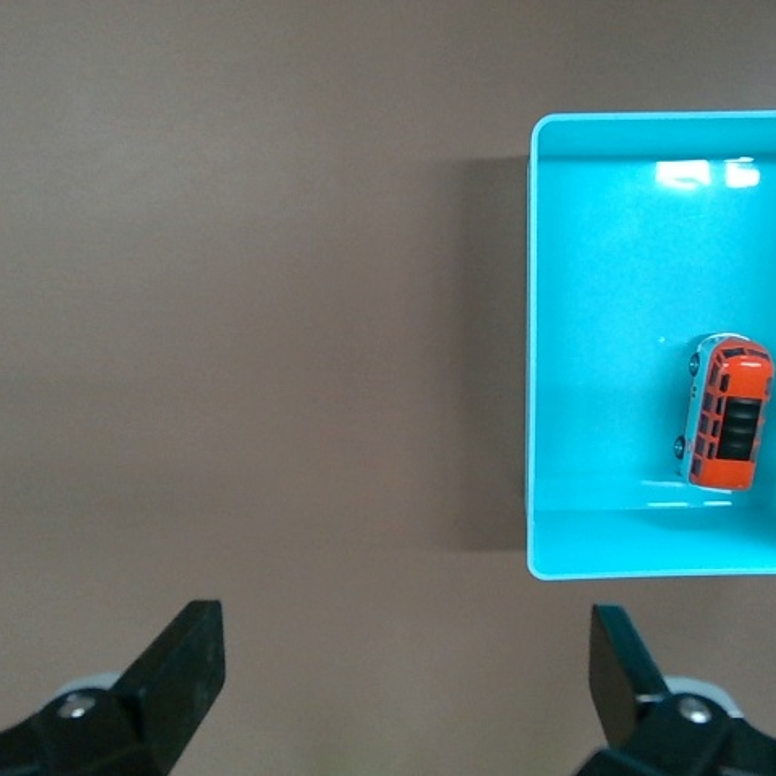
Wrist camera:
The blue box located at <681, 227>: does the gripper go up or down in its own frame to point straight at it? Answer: Up.
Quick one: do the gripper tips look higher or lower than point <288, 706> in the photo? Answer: Higher.
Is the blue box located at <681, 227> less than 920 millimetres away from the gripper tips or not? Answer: Yes.
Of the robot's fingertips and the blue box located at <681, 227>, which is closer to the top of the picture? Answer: The blue box located at <681, 227>.
